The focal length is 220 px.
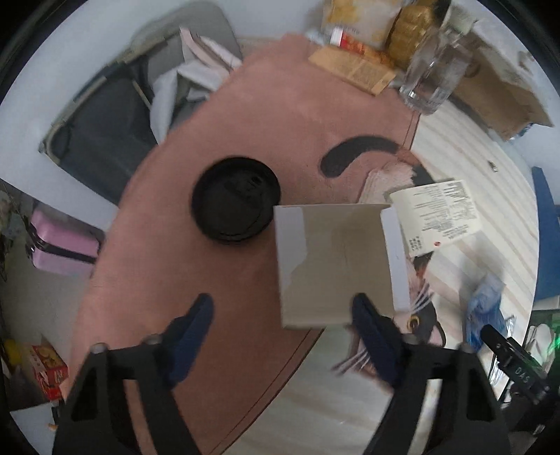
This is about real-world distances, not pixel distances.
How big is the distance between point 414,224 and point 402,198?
3.2 centimetres

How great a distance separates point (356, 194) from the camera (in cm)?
21.9

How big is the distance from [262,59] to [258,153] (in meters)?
0.23

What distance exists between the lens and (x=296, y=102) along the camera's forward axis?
253mm

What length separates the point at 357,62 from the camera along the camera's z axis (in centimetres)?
26.9

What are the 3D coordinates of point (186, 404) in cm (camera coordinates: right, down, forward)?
(-10.5, 18.0, 16.5)

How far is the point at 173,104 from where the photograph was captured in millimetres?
502

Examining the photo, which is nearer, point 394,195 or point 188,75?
point 394,195

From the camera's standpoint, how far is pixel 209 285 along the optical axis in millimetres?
196

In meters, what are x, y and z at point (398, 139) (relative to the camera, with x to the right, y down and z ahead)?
(0.154, -0.133, 0.239)

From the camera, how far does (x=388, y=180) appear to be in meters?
0.22

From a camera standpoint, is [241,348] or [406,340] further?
[241,348]

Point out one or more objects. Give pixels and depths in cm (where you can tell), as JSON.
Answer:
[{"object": "clear glass jar", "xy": [434, 70]}, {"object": "printed white box", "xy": [437, 213], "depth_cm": 20.7}, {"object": "pink mat", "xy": [168, 245], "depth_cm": 20.7}, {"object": "small grey-and-white carton", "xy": [335, 263]}, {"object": "black round lid", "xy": [235, 199], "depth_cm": 20.5}]

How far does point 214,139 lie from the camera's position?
23.8cm

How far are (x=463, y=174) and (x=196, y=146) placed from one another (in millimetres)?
374

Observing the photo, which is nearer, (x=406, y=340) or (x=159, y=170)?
(x=406, y=340)

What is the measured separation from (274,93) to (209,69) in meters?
0.43

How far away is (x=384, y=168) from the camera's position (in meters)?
0.23
